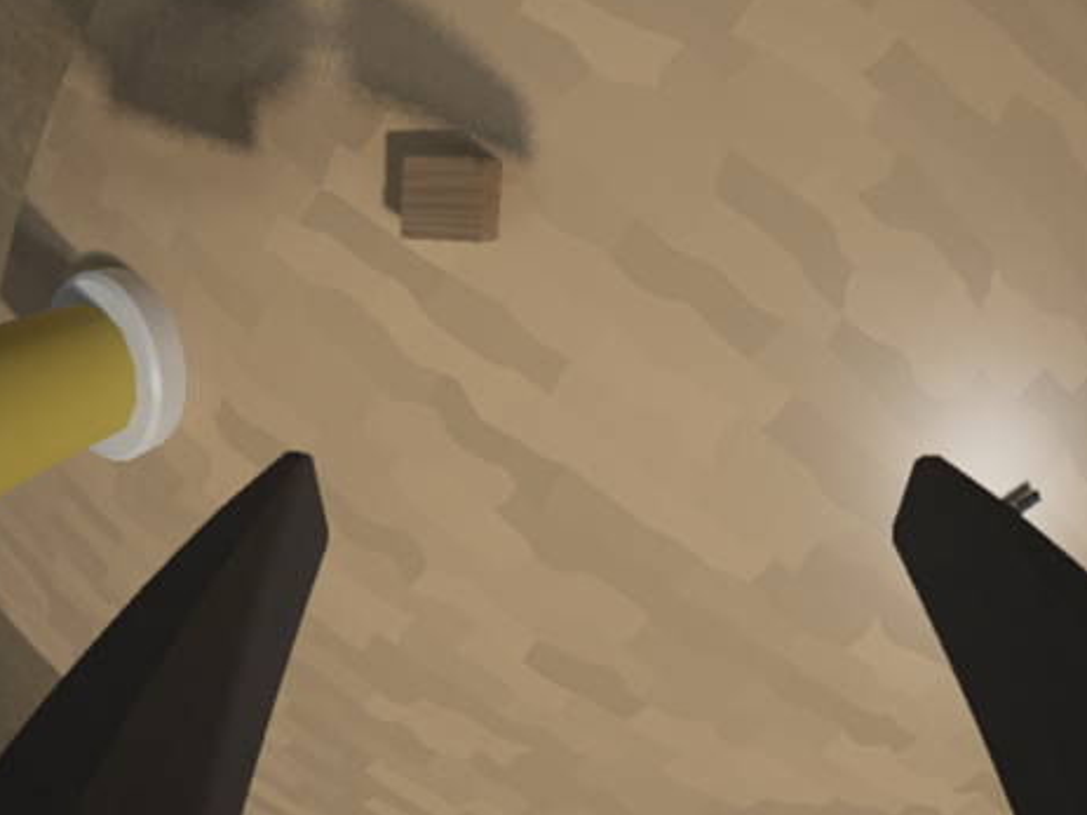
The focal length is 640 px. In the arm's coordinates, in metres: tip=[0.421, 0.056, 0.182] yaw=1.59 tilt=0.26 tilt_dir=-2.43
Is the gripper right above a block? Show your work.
Block: pixel (451, 198)
Spot straight below the gripper: (651, 333)
Gap right in the image ≈ -0.064 m
Gap up in the image ≈ 0.044 m
Image right, in the arm's axes = (cos(yaw), sin(yaw)) = (cos(1.59), sin(1.59)) = (-0.019, 1.000)
Image up, in the arm's axes = (-sin(yaw), cos(yaw)) = (-1.000, -0.019)
Move = gap right × image right + gap up × image up = -0.064 × (-0.019, 1.000) + 0.044 × (-1.000, -0.019) = (-0.043, -0.065) m
New position = tip + move = (0.421, 0.056) + (-0.043, -0.065) = (0.378, -0.009) m
Distance to move = √((-0.043)² + (-0.065)²) = 0.078 m
Lined up (within 0.02 m)? 0.078 ≥ 0.02, so no
